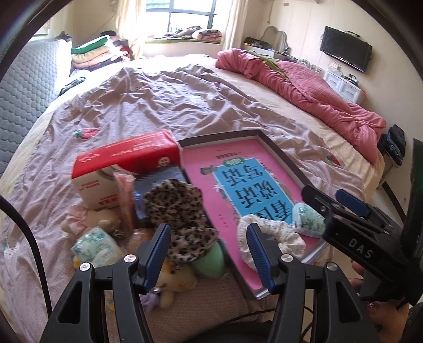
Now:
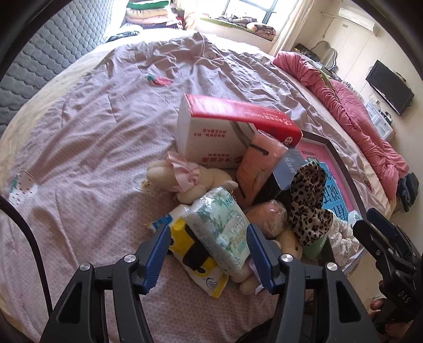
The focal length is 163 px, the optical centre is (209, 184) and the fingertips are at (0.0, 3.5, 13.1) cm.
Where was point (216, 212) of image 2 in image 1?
[85, 247]
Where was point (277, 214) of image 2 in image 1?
[141, 241]
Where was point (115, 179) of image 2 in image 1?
[54, 231]
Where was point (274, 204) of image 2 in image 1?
[136, 233]
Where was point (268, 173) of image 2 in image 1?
[128, 206]
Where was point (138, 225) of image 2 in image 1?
[68, 260]
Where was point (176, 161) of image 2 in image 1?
[69, 214]
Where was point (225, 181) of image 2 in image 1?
[99, 221]
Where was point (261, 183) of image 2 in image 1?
[129, 215]
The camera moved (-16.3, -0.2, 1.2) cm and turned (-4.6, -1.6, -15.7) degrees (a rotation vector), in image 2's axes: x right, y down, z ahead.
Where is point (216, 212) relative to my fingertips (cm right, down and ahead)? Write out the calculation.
Match in image 1: (85, 247)
Lens distortion: too large to triangulate
Depth: about 13.6 cm
Right of the camera = (x - centre x) * depth / focal length = (216 - 209) * 13.6 / 163 = 0.6 cm
Down from the camera = (y - centre y) * depth / focal length = (212 - 184) * 13.6 / 163 = 2.3 cm
From the fingertips = (right, down, depth) - fingertips = (0.6, 2.3, 13.6) - (0.0, 3.5, 13.1) = (0.6, -1.2, 0.5) cm
Is that point where the fingertips would close? maybe
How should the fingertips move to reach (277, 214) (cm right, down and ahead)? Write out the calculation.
Match in image 1: (141, 241)
Lens distortion: too large to triangulate
Depth: about 15.3 cm
Right of the camera: about 6.8 cm
Down from the camera: about 3.1 cm
From the fingertips = (right, down, depth) - fingertips = (6.8, 3.1, 15.3) - (0.0, 3.5, 13.1) = (6.8, -0.4, 2.2) cm
Is that point where the fingertips would close? no
